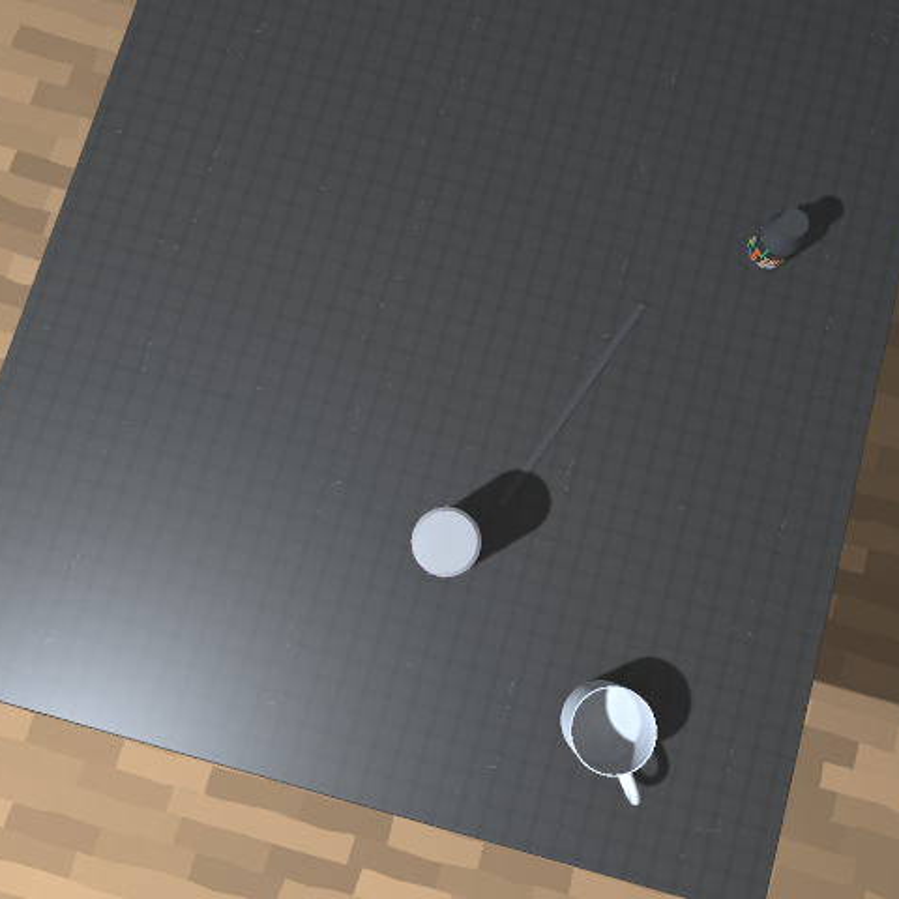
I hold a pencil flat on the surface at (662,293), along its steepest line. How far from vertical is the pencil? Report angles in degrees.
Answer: 90
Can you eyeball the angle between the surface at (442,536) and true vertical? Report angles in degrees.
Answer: 90
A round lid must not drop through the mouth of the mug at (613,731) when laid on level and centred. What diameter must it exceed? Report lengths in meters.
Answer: 0.082
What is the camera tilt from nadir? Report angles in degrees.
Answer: 8
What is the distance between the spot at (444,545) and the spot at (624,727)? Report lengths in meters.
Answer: 0.287
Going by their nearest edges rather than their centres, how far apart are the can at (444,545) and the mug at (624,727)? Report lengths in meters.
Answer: 0.169
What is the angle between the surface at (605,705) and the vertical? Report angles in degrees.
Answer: 90
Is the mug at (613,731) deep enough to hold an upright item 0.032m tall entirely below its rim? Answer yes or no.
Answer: yes
